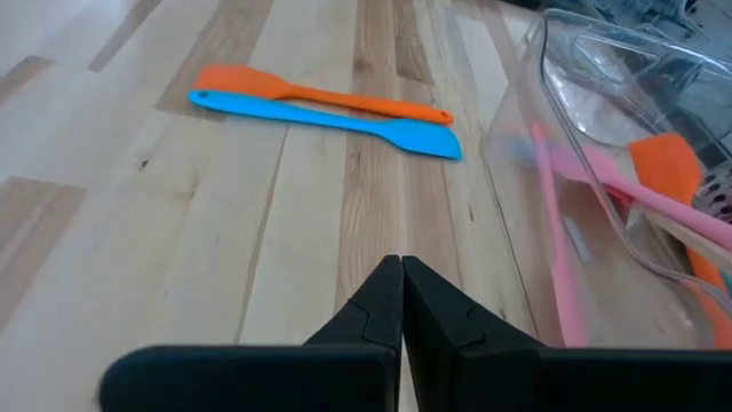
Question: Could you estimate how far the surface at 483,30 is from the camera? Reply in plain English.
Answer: In camera coordinates, the surface at 483,30 has a depth of 48.4 centimeters.

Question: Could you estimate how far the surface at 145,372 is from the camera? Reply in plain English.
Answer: In camera coordinates, the surface at 145,372 has a depth of 3.4 centimeters.

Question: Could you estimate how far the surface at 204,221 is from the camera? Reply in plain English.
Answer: In camera coordinates, the surface at 204,221 has a depth of 21.0 centimeters.

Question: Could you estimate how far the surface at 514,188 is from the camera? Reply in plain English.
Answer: In camera coordinates, the surface at 514,188 has a depth of 30.1 centimeters.

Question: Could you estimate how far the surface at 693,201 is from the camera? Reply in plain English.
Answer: In camera coordinates, the surface at 693,201 has a depth of 30.2 centimeters.

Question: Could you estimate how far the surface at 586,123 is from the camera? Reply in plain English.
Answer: In camera coordinates, the surface at 586,123 has a depth of 39.7 centimeters.

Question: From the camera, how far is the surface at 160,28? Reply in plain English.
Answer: The surface at 160,28 appears at a camera distance of 30.9 centimeters.

